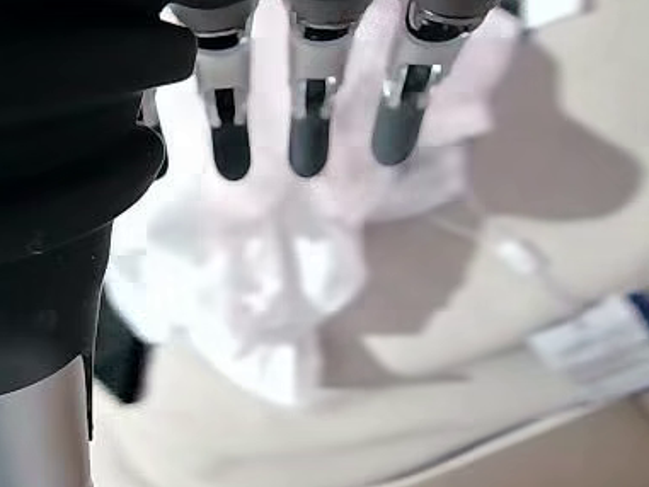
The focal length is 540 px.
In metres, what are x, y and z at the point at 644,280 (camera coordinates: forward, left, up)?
(0.303, -0.159, -0.021)

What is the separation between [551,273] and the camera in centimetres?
30.0

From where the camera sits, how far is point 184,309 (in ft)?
0.89

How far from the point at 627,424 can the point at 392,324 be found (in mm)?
198

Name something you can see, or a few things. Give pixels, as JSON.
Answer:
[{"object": "white cloth", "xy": [256, 273]}]

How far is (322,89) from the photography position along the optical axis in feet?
0.50

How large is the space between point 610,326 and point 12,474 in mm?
323

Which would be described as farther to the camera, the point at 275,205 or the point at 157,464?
the point at 157,464

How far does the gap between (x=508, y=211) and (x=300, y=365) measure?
13.6cm

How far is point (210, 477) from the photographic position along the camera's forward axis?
1.341 ft

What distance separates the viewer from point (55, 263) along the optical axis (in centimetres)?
5.7

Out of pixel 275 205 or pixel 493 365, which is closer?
pixel 275 205

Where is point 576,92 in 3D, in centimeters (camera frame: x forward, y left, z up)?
(27.6, -11.1, 6.6)

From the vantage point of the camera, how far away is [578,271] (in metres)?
0.30

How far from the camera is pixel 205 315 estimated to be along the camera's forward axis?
0.874 ft

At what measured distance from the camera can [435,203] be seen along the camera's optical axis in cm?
29.0

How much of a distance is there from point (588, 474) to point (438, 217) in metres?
0.25
